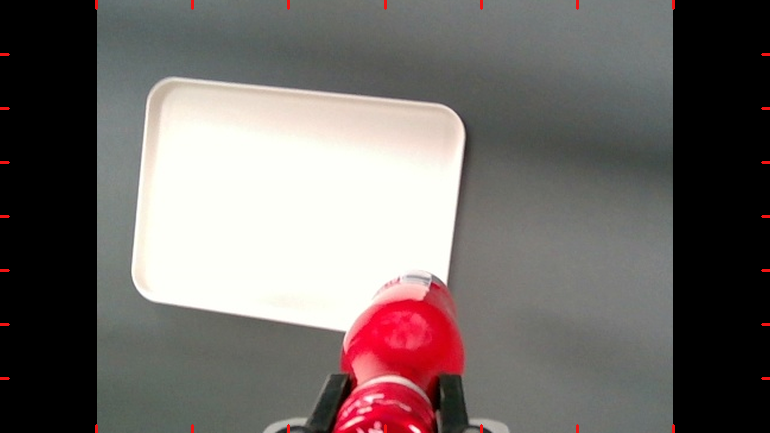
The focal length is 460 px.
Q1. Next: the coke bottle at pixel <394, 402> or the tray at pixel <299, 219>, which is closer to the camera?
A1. coke bottle

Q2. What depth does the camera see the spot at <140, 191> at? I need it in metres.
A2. 0.561

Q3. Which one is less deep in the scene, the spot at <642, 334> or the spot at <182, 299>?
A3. spot at <642, 334>

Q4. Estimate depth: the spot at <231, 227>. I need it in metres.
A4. 0.544

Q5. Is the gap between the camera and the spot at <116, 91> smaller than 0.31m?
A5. no

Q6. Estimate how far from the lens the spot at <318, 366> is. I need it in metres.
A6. 0.522

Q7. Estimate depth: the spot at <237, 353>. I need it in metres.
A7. 0.538

